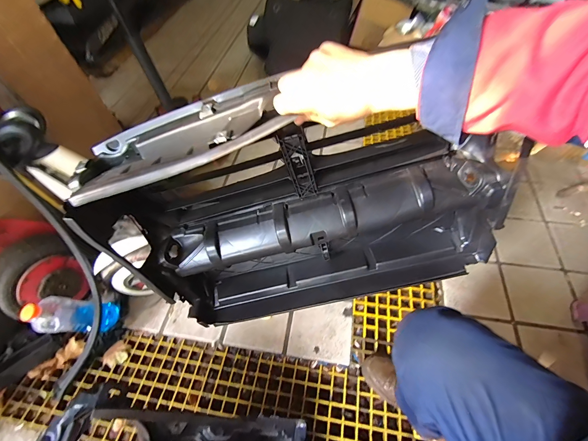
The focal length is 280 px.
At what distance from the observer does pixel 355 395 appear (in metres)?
0.84

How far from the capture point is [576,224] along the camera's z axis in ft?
3.48

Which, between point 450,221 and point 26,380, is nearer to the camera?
point 450,221

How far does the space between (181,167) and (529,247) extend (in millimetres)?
1242

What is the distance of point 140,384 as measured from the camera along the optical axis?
90.4 centimetres

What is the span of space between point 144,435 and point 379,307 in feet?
2.40

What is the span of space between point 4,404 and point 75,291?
0.39m

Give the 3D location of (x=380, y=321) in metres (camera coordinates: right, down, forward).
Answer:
(0.295, 0.338, 0.955)

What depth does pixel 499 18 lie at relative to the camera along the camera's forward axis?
0.25m

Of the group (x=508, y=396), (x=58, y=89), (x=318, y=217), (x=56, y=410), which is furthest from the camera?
(x=58, y=89)

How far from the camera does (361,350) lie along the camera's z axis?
3.000ft

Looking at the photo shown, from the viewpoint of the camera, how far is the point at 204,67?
2109 millimetres

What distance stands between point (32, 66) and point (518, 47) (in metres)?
1.31

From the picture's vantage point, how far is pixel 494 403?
0.35 meters

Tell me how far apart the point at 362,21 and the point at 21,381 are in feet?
7.50

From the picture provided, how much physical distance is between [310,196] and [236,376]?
2.088ft

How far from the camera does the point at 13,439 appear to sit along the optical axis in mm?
853

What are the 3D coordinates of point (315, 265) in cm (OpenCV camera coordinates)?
(6.5, 13.1, 83.0)

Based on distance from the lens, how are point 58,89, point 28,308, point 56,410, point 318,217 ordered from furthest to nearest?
1. point 58,89
2. point 56,410
3. point 28,308
4. point 318,217

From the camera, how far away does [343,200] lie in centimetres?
61.7

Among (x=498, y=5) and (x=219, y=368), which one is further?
(x=498, y=5)

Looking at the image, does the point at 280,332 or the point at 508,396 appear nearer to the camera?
the point at 508,396

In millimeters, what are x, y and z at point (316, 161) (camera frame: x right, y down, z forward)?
(57, -148, 709)
